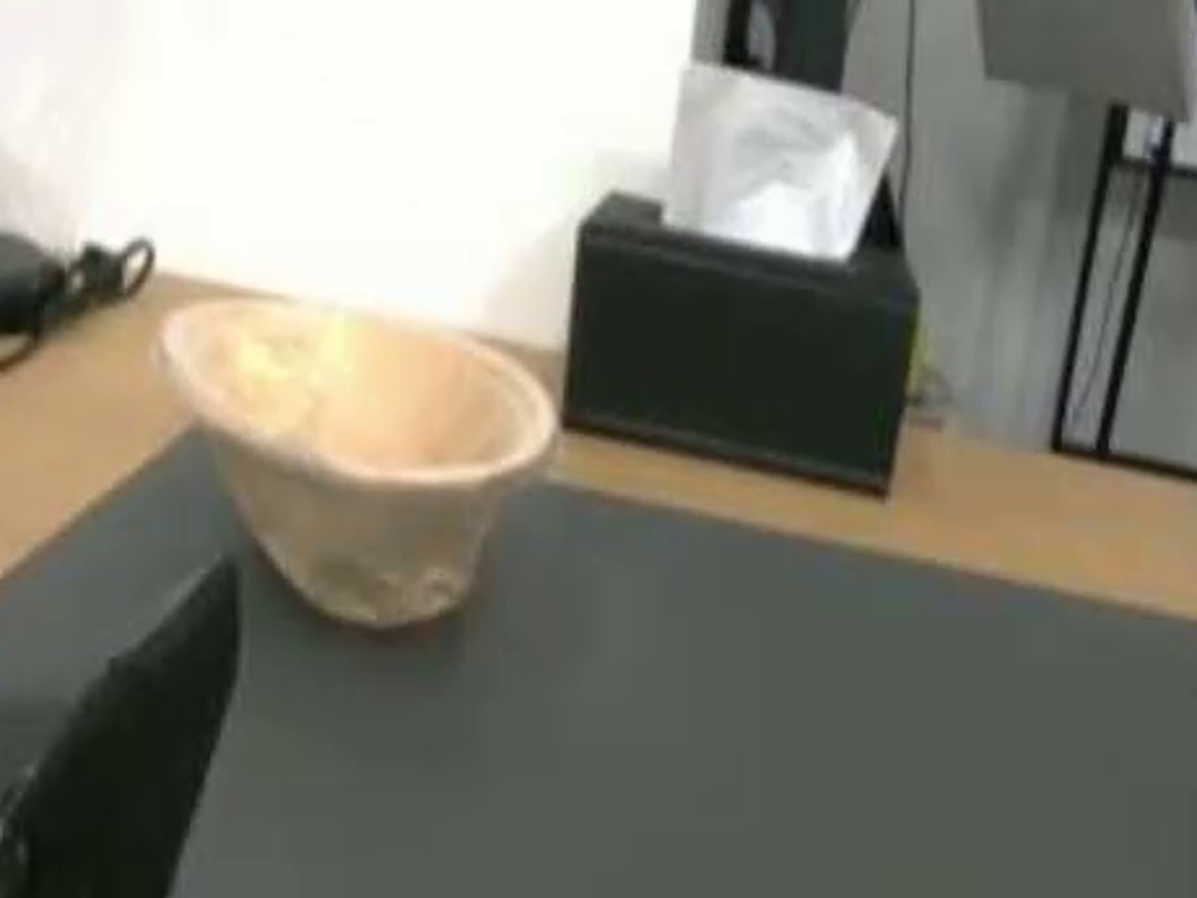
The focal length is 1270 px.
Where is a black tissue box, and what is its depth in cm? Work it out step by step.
Position in the image: (733, 354)
Edge pixels: (572, 306), (909, 377)
Span in the image = √((909 − 572)² + (377 − 306)²) = 344 px
Physical span ≈ 19.8 cm
Distance = focal length × physical span ÷ span in the image = 1270 × 19.8 ÷ 344 = 73.1 cm
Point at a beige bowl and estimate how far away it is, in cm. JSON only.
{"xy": [362, 489], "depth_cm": 44.5}
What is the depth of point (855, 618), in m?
0.591
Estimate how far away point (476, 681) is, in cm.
49.4
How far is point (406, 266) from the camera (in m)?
0.915
